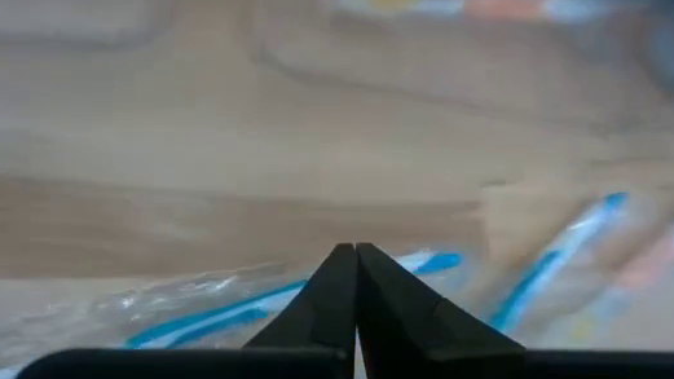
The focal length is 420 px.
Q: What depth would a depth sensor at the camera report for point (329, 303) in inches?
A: The camera's distance to point (329, 303) comes out to 2.8 inches.
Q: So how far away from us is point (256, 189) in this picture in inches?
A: The distance from the camera to point (256, 189) is 5.8 inches.
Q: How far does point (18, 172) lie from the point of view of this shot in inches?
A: The z-distance from the camera to point (18, 172) is 4.7 inches.
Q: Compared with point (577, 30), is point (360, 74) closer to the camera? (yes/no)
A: yes
